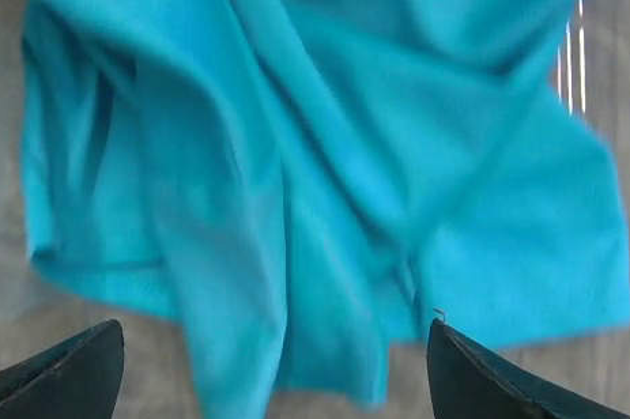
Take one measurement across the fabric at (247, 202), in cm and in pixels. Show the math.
True size ≈ 25.3 cm
Edge pixels: (26, 202), (619, 202)
Apparent size = 619 - 26 = 593 px
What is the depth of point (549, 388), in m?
0.097
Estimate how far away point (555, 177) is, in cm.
23.7
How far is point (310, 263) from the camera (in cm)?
19.4
